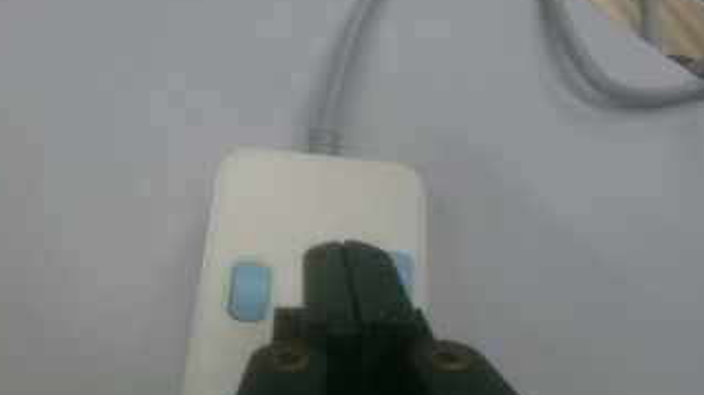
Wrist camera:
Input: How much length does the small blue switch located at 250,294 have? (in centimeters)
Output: 1.8 centimeters
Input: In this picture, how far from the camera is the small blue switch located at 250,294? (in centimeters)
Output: 14.6 centimeters
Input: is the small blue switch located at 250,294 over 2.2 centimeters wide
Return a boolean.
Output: false
